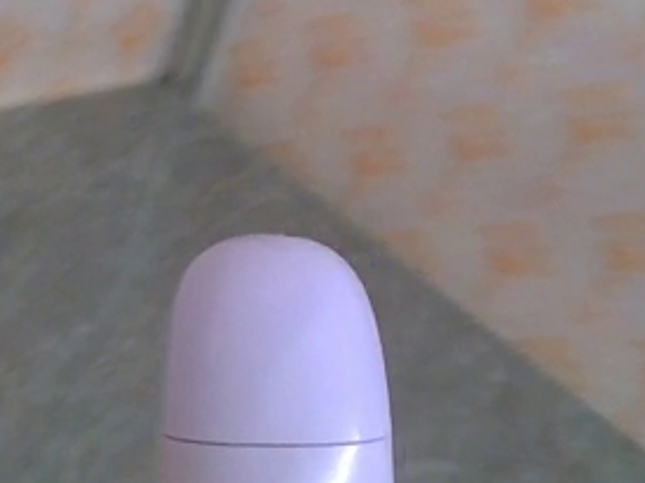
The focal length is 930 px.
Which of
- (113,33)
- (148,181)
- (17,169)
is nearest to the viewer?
(17,169)

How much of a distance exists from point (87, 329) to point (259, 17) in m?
0.377

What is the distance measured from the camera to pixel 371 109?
2.484 ft

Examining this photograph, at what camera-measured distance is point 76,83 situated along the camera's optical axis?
756mm

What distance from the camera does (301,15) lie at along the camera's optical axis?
77.3 cm

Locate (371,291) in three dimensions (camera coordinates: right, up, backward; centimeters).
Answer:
(3.4, -3.6, -66.3)

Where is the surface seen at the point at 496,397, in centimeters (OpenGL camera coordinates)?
(11.4, -10.3, -62.1)

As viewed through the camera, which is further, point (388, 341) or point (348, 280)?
point (388, 341)

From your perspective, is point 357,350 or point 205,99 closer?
point 357,350

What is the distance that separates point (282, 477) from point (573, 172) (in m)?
0.637

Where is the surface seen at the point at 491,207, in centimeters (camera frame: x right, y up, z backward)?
(12.9, 2.6, -72.0)

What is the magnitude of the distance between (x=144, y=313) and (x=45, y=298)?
0.059 m

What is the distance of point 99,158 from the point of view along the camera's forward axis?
66.7 cm

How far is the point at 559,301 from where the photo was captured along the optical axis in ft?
2.323

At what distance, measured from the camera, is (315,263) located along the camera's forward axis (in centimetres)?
8.3

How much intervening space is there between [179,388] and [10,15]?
649mm

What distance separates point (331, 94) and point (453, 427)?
31.7 cm

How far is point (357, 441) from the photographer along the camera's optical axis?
0.237 feet

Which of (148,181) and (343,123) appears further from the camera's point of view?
(343,123)

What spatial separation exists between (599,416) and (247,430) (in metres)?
0.621

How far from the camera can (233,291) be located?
7.9cm

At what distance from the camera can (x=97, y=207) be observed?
61.8 centimetres

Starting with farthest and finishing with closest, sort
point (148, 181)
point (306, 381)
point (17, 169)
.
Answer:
point (148, 181), point (17, 169), point (306, 381)
